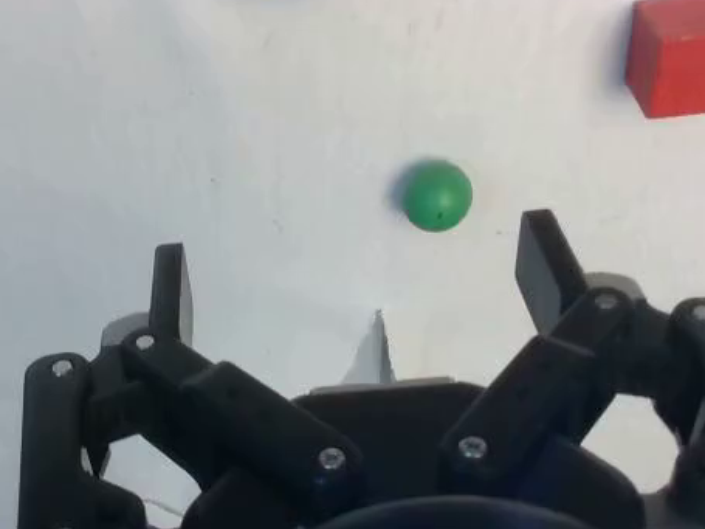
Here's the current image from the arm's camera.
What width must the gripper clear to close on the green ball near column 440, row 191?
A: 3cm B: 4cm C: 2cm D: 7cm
B

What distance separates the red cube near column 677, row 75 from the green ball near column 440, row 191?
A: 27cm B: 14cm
B

